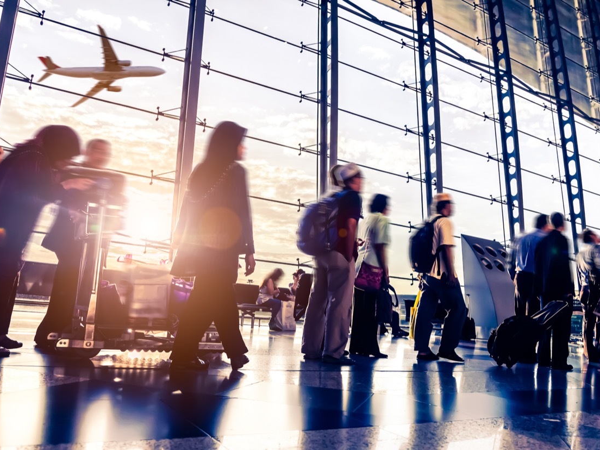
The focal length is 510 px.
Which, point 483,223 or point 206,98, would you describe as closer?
point 206,98

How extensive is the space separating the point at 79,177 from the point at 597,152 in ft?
49.1

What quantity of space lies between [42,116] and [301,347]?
5306mm

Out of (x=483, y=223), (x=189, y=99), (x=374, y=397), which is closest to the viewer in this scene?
(x=374, y=397)

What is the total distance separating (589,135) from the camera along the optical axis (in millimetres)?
14206

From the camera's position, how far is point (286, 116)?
914 cm

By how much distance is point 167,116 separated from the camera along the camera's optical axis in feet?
25.3

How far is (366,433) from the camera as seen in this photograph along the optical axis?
4.90 ft

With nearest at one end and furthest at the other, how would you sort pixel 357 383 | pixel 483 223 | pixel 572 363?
pixel 357 383
pixel 572 363
pixel 483 223

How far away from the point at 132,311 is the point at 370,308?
79.2 inches

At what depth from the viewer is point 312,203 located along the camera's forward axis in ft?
11.6

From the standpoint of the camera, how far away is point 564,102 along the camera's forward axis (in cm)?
1362

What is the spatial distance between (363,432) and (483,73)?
1242 centimetres

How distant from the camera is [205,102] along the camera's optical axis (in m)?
7.93

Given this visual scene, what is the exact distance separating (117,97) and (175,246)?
18.1 feet

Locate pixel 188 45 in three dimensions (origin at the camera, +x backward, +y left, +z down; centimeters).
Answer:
(-803, 175, -281)

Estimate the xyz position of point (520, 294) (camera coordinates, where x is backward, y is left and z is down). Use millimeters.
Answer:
(-4857, -2079, 652)

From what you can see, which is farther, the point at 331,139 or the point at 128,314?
the point at 331,139

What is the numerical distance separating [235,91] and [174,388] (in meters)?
7.17

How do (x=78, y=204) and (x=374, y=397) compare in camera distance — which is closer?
(x=374, y=397)

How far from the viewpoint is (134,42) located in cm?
771

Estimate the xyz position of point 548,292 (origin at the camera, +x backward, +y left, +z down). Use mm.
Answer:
(-4369, -2104, 568)

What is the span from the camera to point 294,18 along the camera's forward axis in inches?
375
